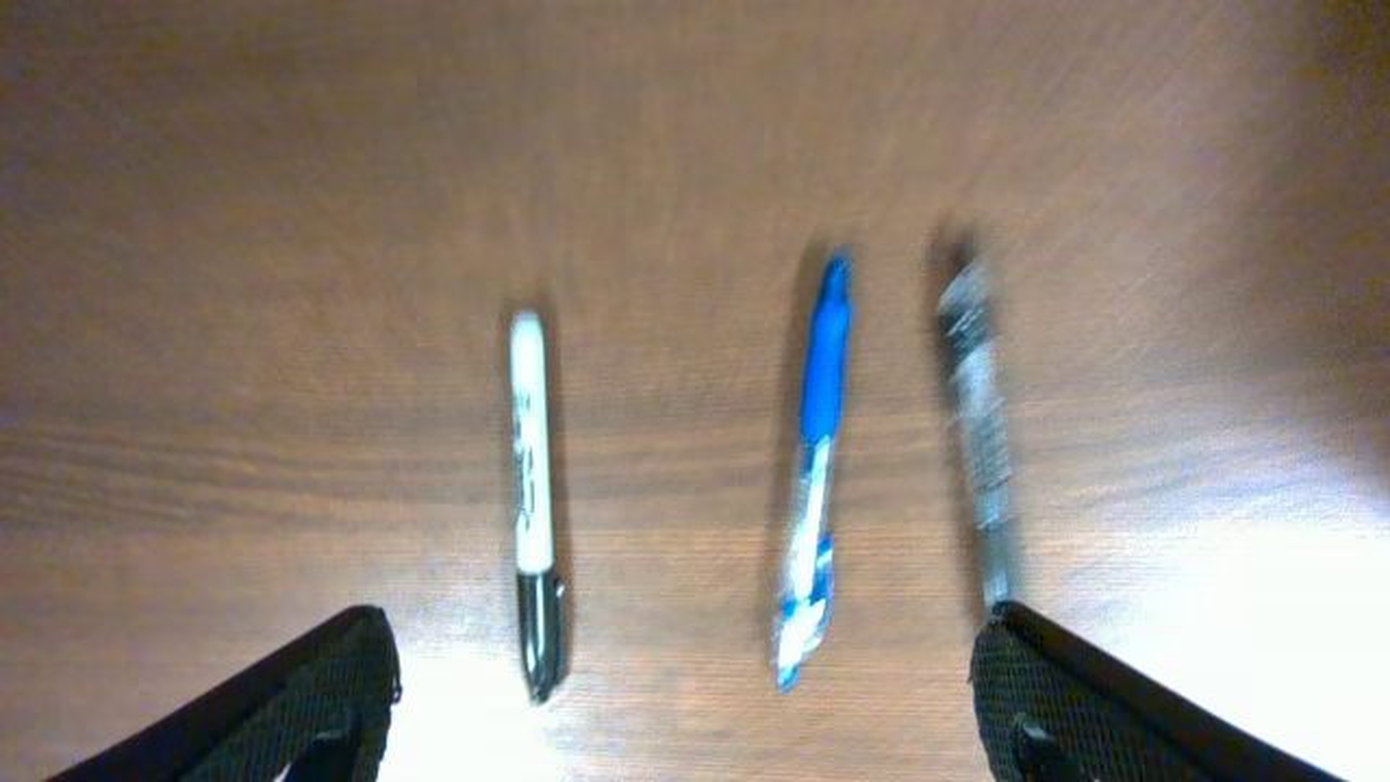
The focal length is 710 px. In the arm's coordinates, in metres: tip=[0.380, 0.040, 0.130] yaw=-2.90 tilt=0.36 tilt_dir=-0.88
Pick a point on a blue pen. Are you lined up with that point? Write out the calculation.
Blue pen: pixel (809, 576)
Where the gripper would land: (764, 439)
Gap right in the picture ≈ 0.016 m
Gap up in the picture ≈ -0.045 m
Picture right, in the arm's axes = (cos(yaw), sin(yaw)) = (cos(-2.90), sin(-2.90)) = (-0.971, -0.239)
Picture up, in the arm's axes = (-sin(yaw), cos(yaw)) = (0.239, -0.971)
Move = gap right × picture right + gap up × picture up = 0.016 × (-0.971, -0.239) + (-0.045) × (0.239, -0.971) = (-0.026, 0.040) m
Target = tip + move = (0.380, 0.040) + (-0.026, 0.040) = (0.354, 0.080) m
Distance to move = √((-0.026)² + 0.040²) = 0.048 m
Lined up (within 0.02 m)? 0.048 ≥ 0.02, so no
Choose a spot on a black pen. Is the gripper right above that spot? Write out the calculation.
Black pen: pixel (537, 583)
Where the gripper would land: (764, 439)
Gap right in the picture ≈ -0.075 m
Gap up in the picture ≈ -0.049 m
Picture right, in the arm's axes = (cos(yaw), sin(yaw)) = (cos(-2.90), sin(-2.90)) = (-0.971, -0.239)
Picture up, in the arm's axes = (-sin(yaw), cos(yaw)) = (0.239, -0.971)
Move = gap right × picture right + gap up × picture up = -0.075 × (-0.971, -0.239) + (-0.049) × (0.239, -0.971) = (0.061, 0.066) m
Target = tip + move = (0.380, 0.040) + (0.061, 0.066) = (0.441, 0.106) m
Distance to move = √(0.061² + 0.066²) = 0.090 m
Lined up (within 0.02 m)? 0.090 ≥ 0.02, so no
